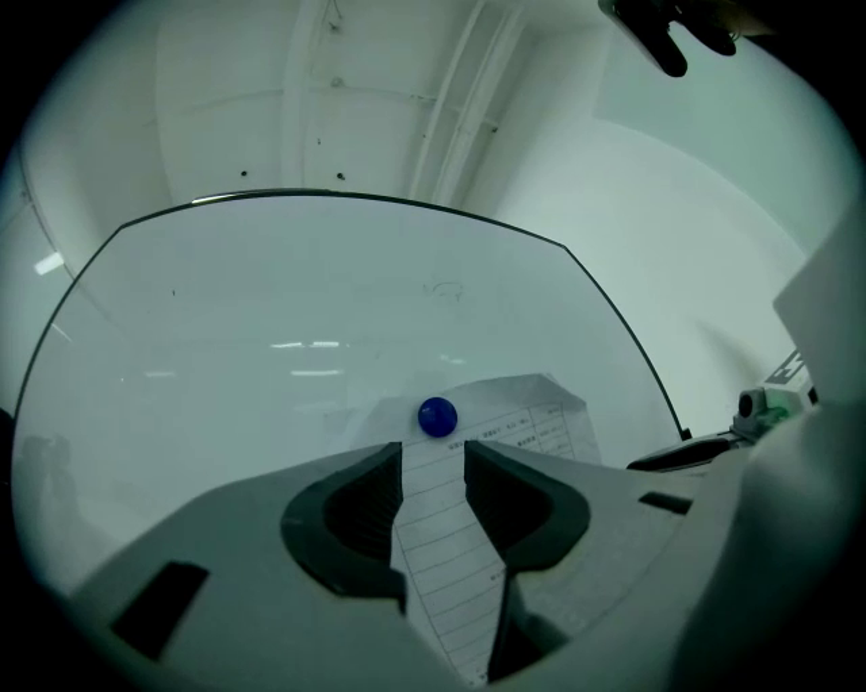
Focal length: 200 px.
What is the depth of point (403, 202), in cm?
35.4
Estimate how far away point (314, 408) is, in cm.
12.7
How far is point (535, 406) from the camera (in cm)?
17.9
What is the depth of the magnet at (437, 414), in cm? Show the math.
True size ≈ 2.8 cm
Edge pixels: (437, 398), (437, 437)
Size in pixels = 437 - 398 = 39 px
Distance from the camera = focal length * true size / size in pixels = 200 * 2.8 / 39 = 14.4 cm
